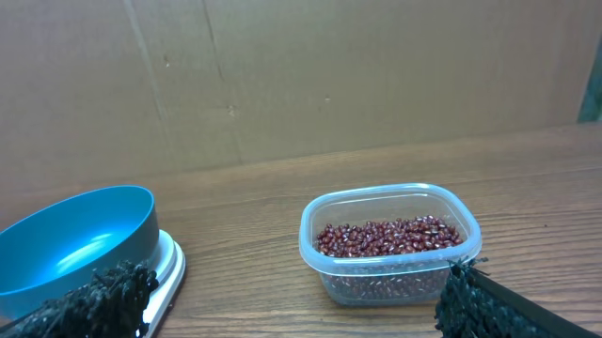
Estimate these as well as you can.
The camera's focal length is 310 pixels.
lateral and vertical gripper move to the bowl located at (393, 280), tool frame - 3.2 in right, then 4.9 in down
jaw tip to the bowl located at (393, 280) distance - 7.6 in
